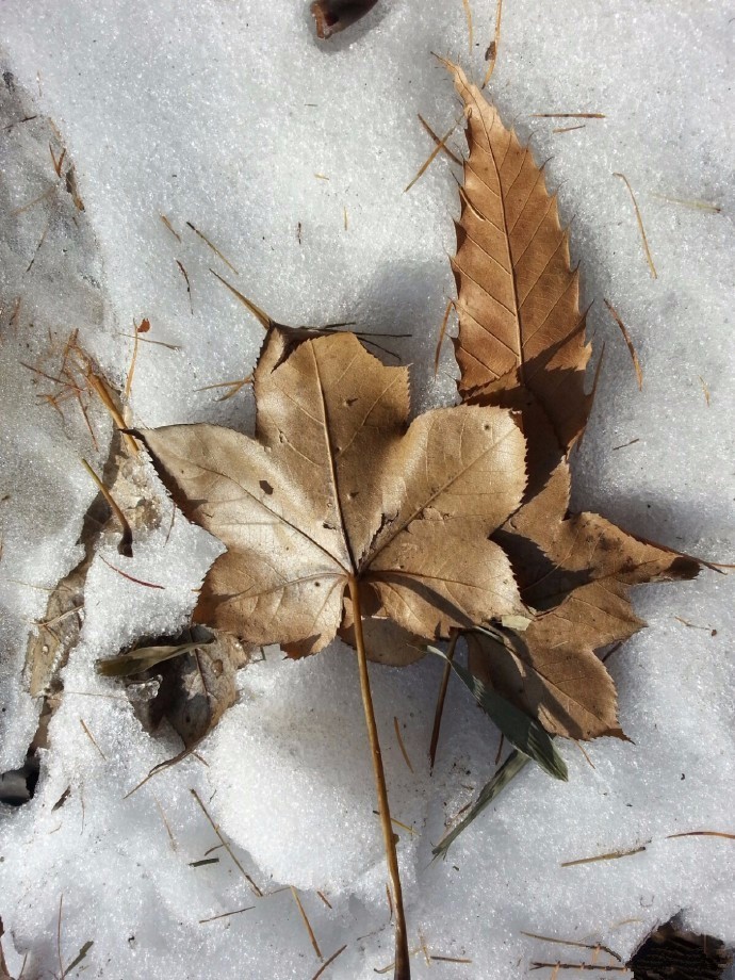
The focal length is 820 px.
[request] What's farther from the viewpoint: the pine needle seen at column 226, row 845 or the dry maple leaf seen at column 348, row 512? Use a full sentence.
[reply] Comparing the dry maple leaf seen at column 348, row 512 and the pine needle seen at column 226, row 845, the more distant object is the pine needle.
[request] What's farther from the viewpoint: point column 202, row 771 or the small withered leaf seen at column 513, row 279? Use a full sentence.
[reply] Comparing the small withered leaf seen at column 513, row 279 and point column 202, row 771, the more distant object is point column 202, row 771.
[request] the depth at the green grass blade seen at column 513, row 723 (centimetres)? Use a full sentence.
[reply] The depth of the green grass blade seen at column 513, row 723 is 24.6 cm.
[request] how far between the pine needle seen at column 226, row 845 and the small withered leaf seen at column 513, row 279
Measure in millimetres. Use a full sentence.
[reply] The distance separating the pine needle seen at column 226, row 845 and the small withered leaf seen at column 513, row 279 is roughly 203 mm.
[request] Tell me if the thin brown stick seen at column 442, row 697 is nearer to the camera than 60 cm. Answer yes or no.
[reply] yes
